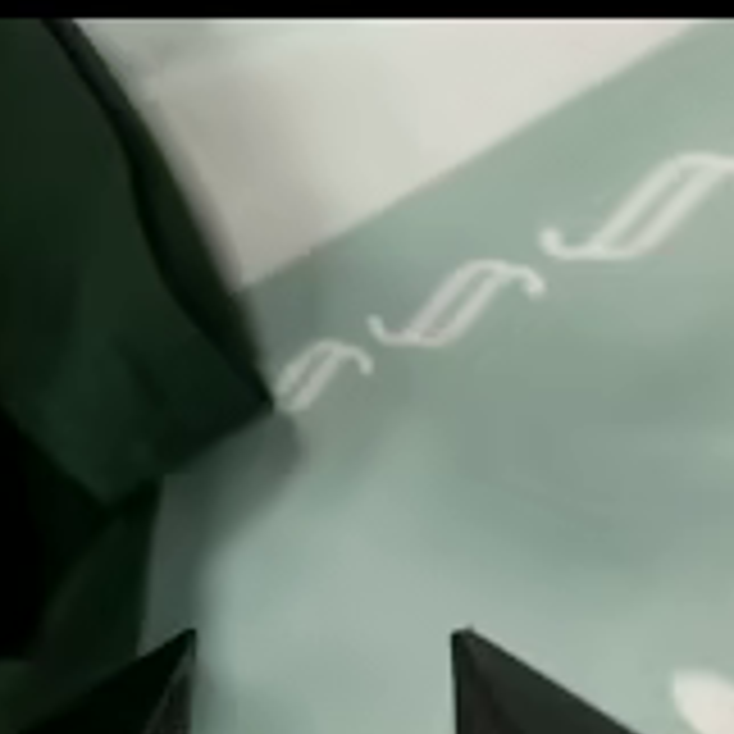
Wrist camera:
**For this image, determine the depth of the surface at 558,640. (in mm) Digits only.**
195

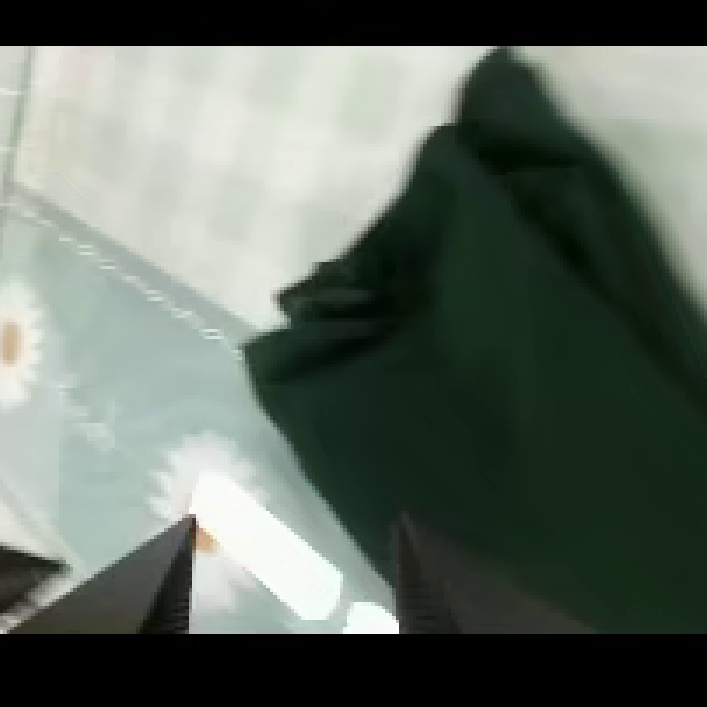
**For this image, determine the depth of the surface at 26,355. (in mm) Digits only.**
692

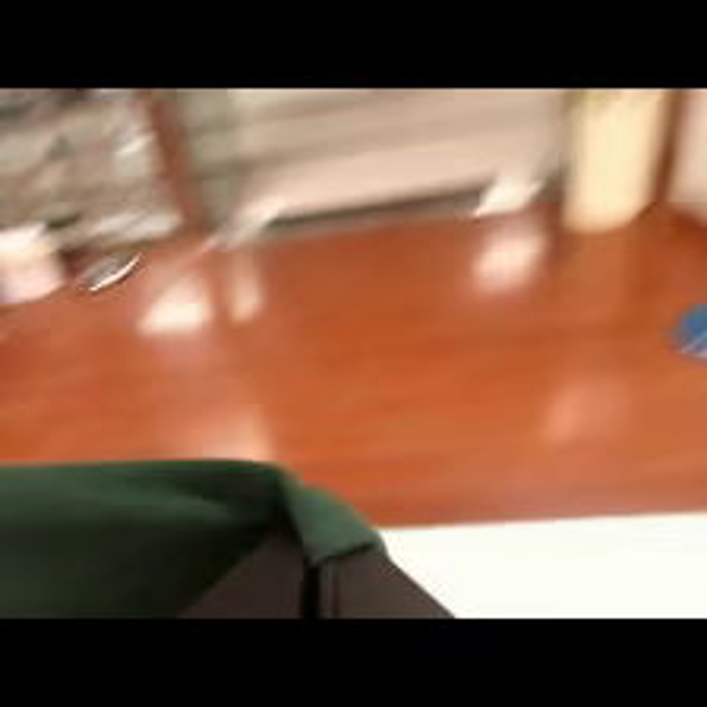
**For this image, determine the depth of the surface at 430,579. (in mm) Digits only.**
776

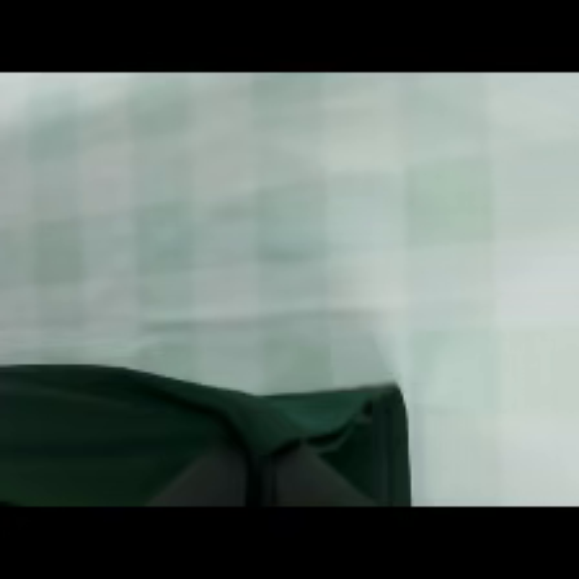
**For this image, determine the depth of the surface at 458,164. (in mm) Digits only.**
282

